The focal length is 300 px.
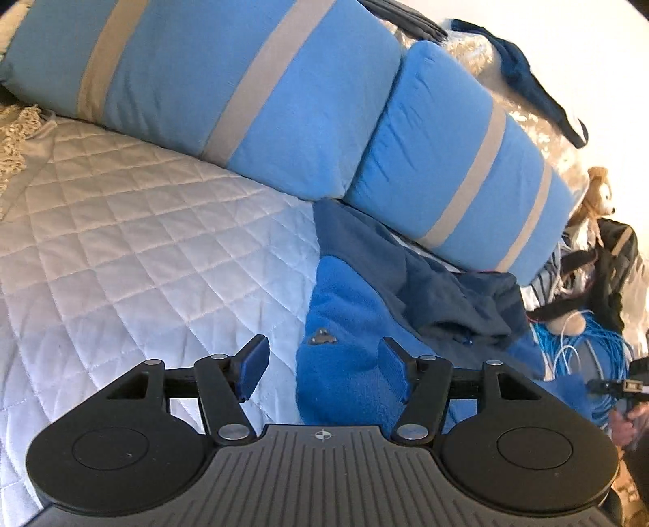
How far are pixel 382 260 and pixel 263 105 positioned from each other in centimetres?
25.4

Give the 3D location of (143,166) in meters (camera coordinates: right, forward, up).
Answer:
(-0.220, 0.304, 0.135)

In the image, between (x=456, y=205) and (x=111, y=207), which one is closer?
(x=111, y=207)

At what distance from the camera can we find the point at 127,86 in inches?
10.56

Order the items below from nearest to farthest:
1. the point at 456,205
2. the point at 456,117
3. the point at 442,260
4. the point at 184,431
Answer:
the point at 184,431 → the point at 456,117 → the point at 456,205 → the point at 442,260

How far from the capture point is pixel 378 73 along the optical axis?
380 millimetres

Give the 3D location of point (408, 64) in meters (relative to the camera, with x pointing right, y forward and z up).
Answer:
(0.138, 0.401, 0.356)

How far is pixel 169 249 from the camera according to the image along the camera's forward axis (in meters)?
0.26

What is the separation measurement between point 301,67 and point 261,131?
0.346 ft

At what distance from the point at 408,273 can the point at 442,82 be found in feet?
1.11

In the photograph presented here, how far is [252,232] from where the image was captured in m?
0.35

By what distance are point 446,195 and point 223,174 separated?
377 mm

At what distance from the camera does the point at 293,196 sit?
45.2 cm

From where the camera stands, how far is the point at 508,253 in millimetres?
602

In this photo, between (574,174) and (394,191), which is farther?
(574,174)

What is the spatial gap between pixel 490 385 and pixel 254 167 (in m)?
0.41

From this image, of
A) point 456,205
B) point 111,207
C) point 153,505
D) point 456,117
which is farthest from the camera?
point 456,205

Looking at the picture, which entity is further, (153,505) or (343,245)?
(343,245)

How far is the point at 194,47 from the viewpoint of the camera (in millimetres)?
270

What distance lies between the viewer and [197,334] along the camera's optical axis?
224 mm

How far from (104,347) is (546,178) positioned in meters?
0.81

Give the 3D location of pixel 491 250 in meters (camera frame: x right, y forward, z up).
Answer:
(0.356, 0.585, 0.060)

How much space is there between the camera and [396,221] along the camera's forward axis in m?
0.53
